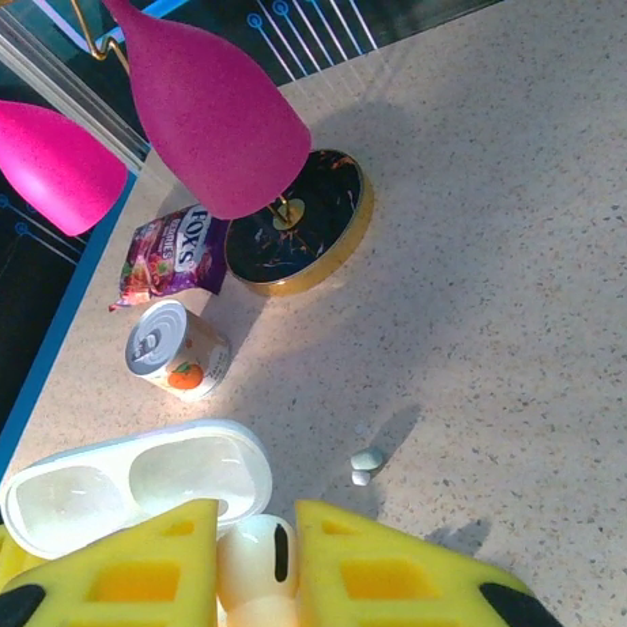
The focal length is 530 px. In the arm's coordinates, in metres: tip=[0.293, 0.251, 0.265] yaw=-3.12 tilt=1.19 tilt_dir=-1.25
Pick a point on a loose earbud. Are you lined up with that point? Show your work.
Loose earbud: at (365, 465)
Spot straight below the gripper: (258, 529)
Error right in the picture ≈ -0.084 m (as if seen from straight overhead; perspective puts the point's pixel right of the landing spot)
Error up in the picture ≈ 0.109 m
Picture right, in the arm's axes = (cos(yaw), sin(yaw)) = (cos(-3.12), sin(-3.12)) = (-1.000, -0.022)
Picture up, in the arm's axes = (-sin(yaw), cos(yaw)) = (0.022, -1.000)
Move = error right × picture right + error up × picture up = -0.084 × (-1.000, -0.022) + 0.109 × (0.022, -1.000) = (0.086, -0.107) m
Target = tip + move = (0.293, 0.251) + (0.086, -0.107) = (0.379, 0.144) m
Distance to move = √(0.086² + (-0.107)²) = 0.137 m
Lined up (within 0.02 m)? 0.137 ≥ 0.02, so no
